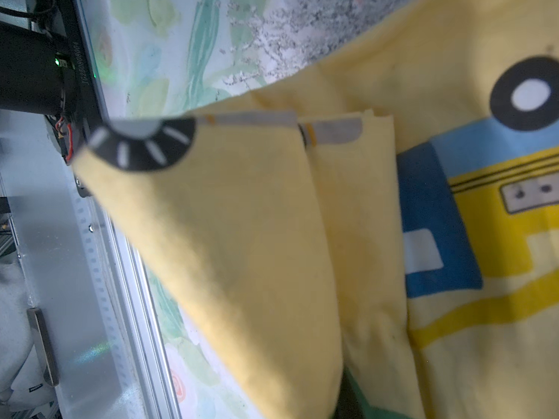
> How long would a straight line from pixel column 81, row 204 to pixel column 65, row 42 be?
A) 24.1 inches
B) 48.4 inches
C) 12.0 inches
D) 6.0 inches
D
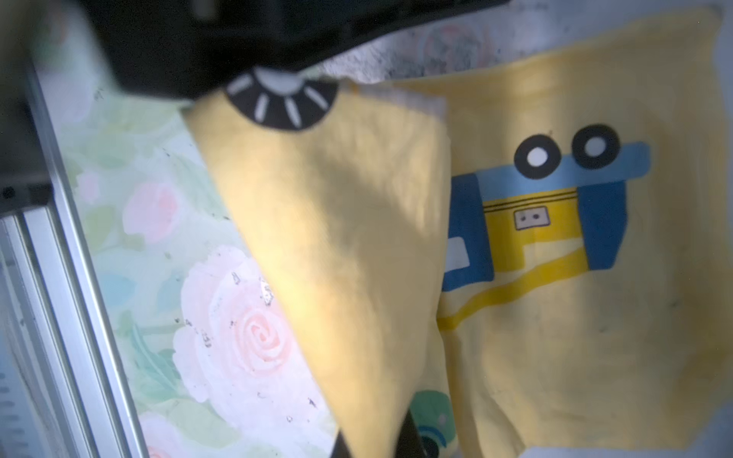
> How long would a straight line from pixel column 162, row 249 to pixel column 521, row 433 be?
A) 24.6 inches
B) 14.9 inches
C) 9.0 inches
C
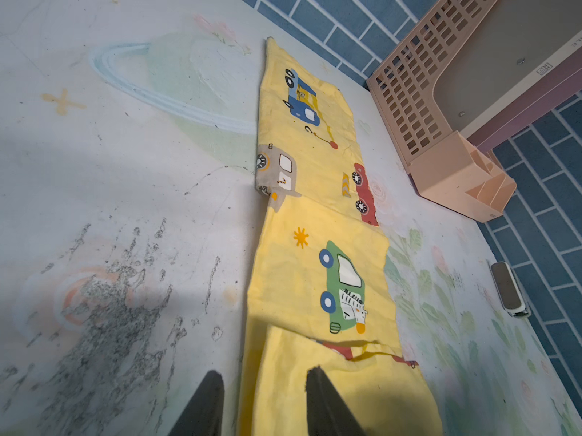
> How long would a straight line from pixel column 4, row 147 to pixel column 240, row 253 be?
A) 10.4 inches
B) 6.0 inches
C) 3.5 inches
B
